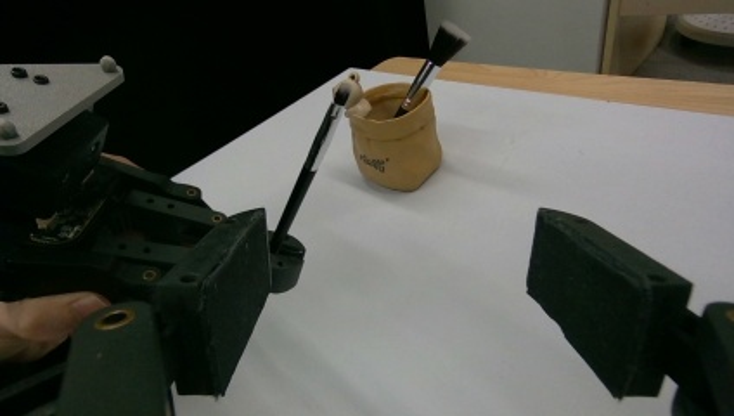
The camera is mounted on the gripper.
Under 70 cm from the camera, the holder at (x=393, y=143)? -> Yes
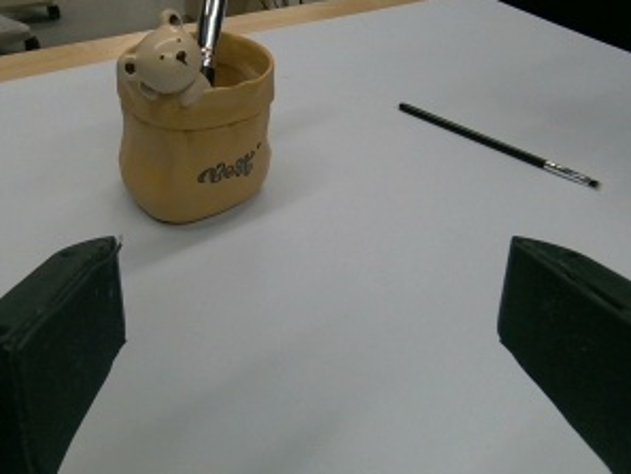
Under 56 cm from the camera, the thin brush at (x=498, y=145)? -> Yes
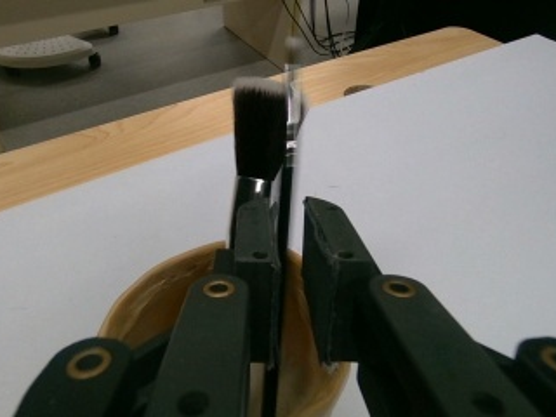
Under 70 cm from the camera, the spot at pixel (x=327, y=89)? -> Yes
